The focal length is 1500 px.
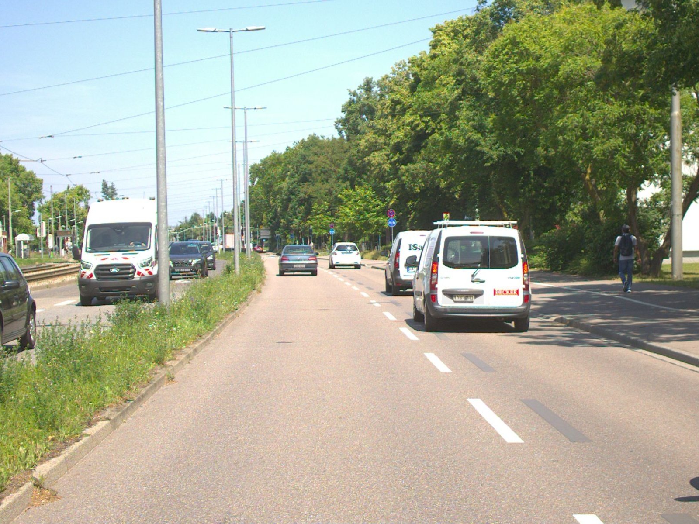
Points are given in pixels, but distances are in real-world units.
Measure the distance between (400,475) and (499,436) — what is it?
6.99ft

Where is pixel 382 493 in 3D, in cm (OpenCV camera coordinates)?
(20, 140, 911)

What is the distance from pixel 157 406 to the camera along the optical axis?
1377cm

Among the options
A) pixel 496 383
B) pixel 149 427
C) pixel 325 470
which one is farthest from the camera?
pixel 496 383

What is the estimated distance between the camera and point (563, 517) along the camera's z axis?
8.35 m

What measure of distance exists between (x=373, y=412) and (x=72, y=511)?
5.07 metres

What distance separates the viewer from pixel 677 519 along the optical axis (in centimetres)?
818

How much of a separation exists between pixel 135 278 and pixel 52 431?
2770 centimetres

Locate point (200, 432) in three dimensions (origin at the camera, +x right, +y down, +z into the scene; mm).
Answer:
(-1197, 1362, 12002)

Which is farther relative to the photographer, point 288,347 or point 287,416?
point 288,347

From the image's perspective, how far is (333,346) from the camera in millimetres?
21807

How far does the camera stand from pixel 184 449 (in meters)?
11.0

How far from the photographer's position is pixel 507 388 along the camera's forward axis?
1548 cm

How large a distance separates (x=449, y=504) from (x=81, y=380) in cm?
547

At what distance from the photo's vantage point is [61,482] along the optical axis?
9.15 metres

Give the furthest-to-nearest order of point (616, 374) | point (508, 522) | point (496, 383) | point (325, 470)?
1. point (616, 374)
2. point (496, 383)
3. point (325, 470)
4. point (508, 522)

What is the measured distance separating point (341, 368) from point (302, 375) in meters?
1.09

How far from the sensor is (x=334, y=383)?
16039 millimetres

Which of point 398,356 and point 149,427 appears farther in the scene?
point 398,356

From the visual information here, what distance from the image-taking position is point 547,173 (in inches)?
2542

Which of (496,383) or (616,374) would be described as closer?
(496,383)

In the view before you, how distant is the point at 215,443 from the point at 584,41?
36.8 metres

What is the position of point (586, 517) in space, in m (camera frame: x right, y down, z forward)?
(1.31, 1.41, 8.30)
